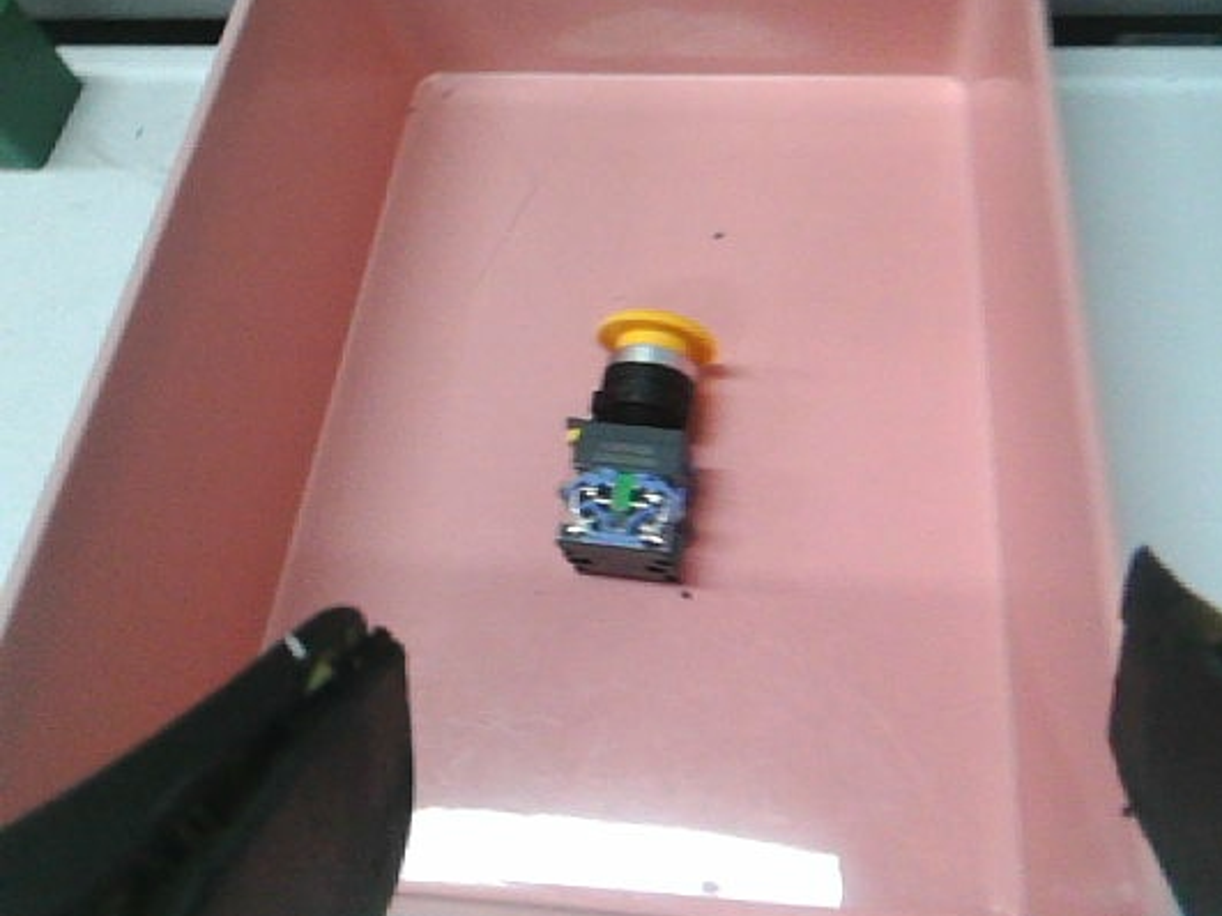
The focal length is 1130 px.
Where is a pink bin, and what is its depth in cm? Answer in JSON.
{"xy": [535, 93], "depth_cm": 44.6}
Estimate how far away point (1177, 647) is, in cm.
10.0
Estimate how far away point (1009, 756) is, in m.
0.307
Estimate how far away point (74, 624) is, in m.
0.264
